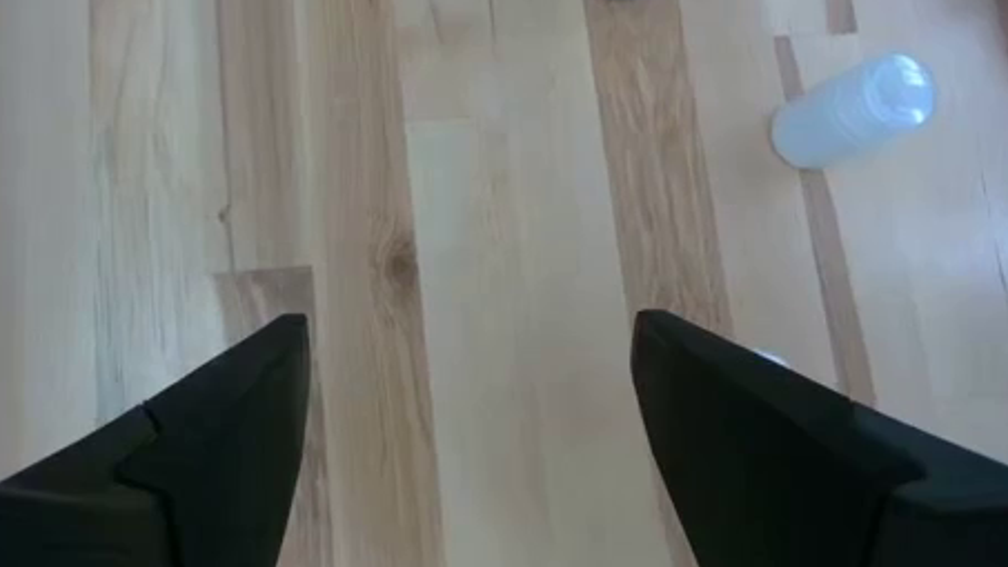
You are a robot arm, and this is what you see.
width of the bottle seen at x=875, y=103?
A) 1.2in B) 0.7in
A)
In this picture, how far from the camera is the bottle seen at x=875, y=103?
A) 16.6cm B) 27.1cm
B)
